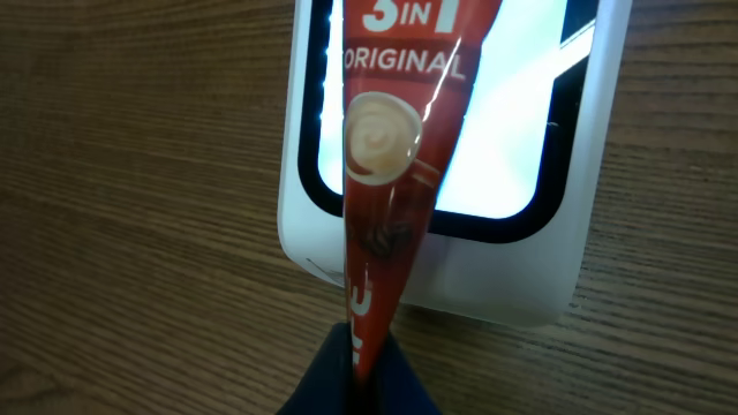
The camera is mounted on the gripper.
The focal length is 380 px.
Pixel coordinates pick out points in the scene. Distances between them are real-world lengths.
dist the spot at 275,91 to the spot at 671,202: 0.191 m
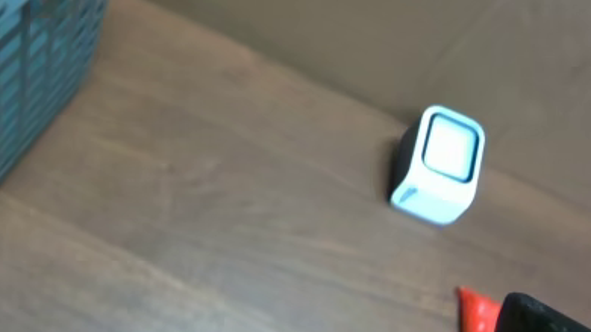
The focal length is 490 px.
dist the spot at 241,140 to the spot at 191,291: 0.213 m
